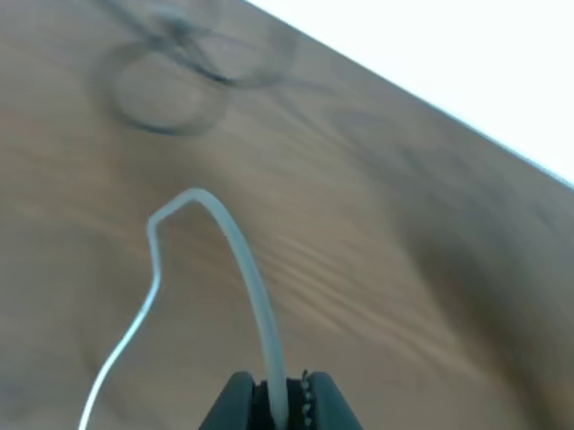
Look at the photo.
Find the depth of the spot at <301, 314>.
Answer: 49.3 cm.
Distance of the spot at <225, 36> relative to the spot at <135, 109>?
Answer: 15.3 cm.
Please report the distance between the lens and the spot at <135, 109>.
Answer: 49.5 cm.
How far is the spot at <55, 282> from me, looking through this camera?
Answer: 40.2 cm.
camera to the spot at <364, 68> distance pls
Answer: 67.5 cm.
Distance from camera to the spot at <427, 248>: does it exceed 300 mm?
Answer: Yes.
